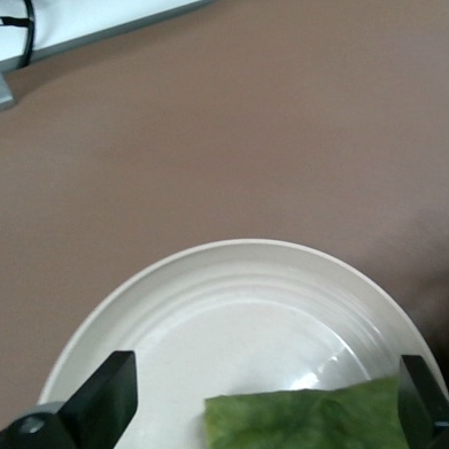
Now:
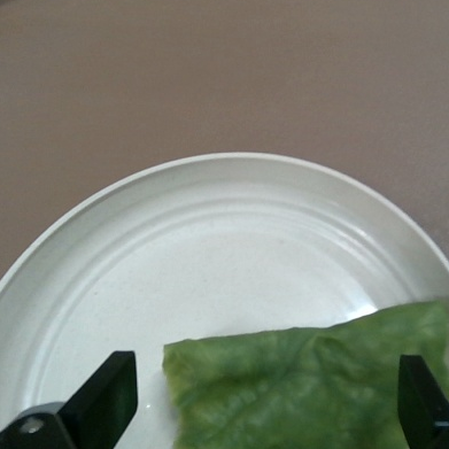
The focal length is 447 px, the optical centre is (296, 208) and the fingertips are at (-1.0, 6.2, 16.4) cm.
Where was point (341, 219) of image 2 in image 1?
[343, 299]
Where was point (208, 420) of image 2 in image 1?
out of view
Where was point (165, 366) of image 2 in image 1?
[205, 417]
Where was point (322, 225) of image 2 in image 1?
[327, 302]
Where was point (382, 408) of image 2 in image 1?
out of view
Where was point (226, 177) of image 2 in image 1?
[252, 257]
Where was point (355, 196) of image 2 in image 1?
[355, 282]
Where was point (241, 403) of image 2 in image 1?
out of view
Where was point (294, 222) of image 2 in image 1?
[305, 297]
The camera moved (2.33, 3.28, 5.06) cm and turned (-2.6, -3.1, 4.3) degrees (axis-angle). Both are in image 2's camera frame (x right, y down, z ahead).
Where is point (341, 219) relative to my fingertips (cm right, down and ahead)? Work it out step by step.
Same point in image 1: (343, 299)
Lens distortion: small
Without the rotation = (343, 299) rotated by (2.6, 3.1, -4.3) degrees = (373, 274)
Shift in y = 274 - 219 = 55 px
Pixels from centre = 274 - 208 = 66 px
Depth = (focal length × move down - pixels from centre × move ahead) / shift = (447 × 3.28 - 66 × 5.06) / 55 = (1466.16 - 333.96) / 55 = 1132.2 / 55 = 20.6 cm
Right of the camera = (x - centre x) × depth / focal length = (341 - 296) × 20.6 / 447 = 2.1 cm
Down from the camera = (y - centre y) × depth / focal length = (219 - 208) × 20.6 / 447 = 0.5 cm
Offset = (right, down, depth) - fingertips = (2.1, 0.5, 20.6) - (-1.0, 6.2, 16.4) = (3.1, -5.7, 4.2) cm
Between the fingers? no
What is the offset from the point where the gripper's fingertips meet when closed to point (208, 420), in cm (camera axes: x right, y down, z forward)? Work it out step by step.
Same point in image 1: out of view, so can't triangulate
Depth by eye ≈ 15.6 cm
Right of the camera = (x - centre x) × depth / focal length = (208 - 296) × 15.6 / 447 = -3.1 cm
Down from the camera = (y - centre y) × depth / focal length = (420 - 208) × 15.6 / 447 = 7.4 cm
Offset = (right, down, depth) - fingertips = (-3.1, 7.4, 15.6) - (-1.0, 6.2, 16.4) = (-2.1, 1.2, -0.8) cm
Between the fingers? maybe
